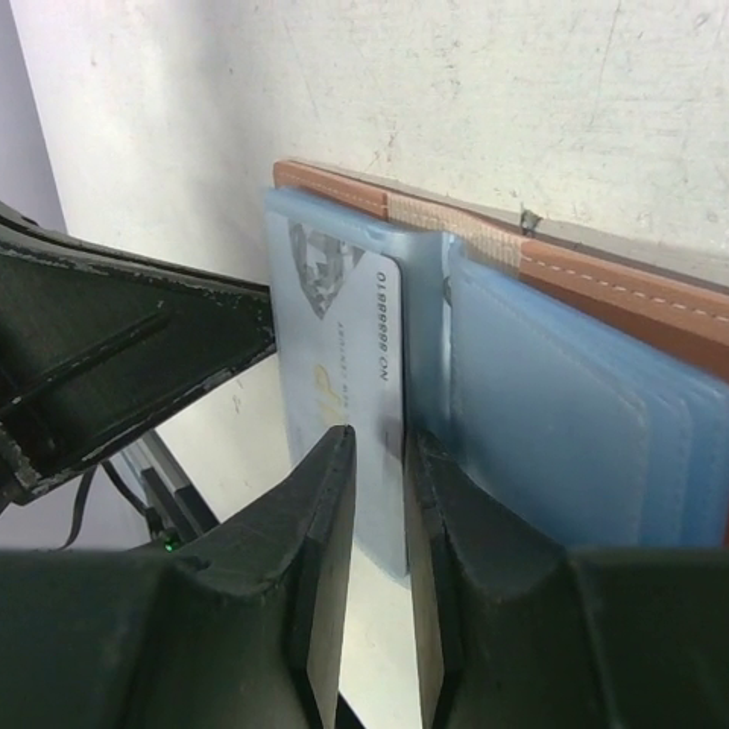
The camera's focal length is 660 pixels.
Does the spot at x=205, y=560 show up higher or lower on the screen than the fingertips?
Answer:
lower
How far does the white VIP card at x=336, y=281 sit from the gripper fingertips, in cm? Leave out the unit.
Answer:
3.8
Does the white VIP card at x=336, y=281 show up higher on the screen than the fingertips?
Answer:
yes
